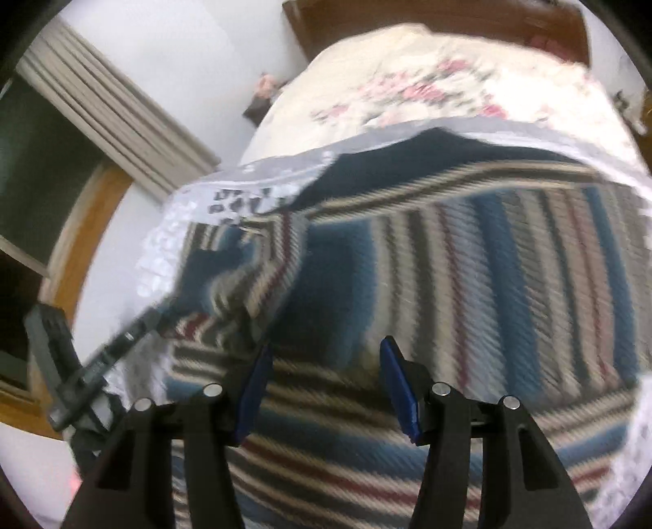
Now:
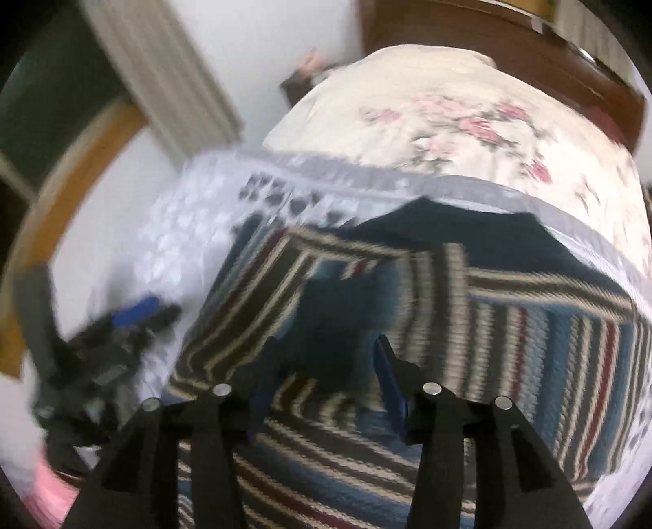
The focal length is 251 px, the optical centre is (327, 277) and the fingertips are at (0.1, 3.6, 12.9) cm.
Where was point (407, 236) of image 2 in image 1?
[329, 190]
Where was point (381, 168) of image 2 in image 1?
[314, 149]
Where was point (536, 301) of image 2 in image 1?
[456, 194]
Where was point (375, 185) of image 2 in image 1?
[308, 164]
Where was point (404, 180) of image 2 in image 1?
[328, 149]
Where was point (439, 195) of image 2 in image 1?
[356, 149]
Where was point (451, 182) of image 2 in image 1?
[368, 136]
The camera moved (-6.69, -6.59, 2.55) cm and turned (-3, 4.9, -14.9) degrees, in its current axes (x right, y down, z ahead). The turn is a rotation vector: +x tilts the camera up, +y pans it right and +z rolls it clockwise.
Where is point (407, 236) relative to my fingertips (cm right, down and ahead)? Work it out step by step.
Same point in image 1: (329, 190)
Lens distortion: small
Without the rotation = (329, 190) rotated by (3, -4.9, 14.9) degrees = (332, 176)
Disparity in x = 332 - 407 = -75 px
Pixels from centre = 332 - 327 = 5 px
Depth = (focal length * move right - pixels from centre * move ahead) / disparity = (251 * (-6.69) - 5 * 2.55) / (-75) = (-1679.19 - 12.75) / (-75) = -1691.94 / (-75) = 22.6 cm
Right of the camera ~ 7.5 cm
Down from the camera ~ -3.8 cm
From the fingertips = (right, down, depth) - fingertips = (7.5, -3.8, 22.6) - (0.1, 3.6, 12.9) = (7.4, -7.4, 9.7) cm
Would closing now pinch that exact spot? no
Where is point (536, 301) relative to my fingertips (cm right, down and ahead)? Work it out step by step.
Same point in image 1: (456, 194)
Lens distortion: too large to triangulate
Depth ~ 14.8 cm
Right of the camera ~ 16.8 cm
Down from the camera ~ 2.0 cm
From the fingertips = (right, down, depth) - fingertips = (16.8, 2.0, 14.8) - (0.1, 3.6, 12.9) = (16.7, -1.6, 1.9) cm
Would closing now pinch that exact spot? no
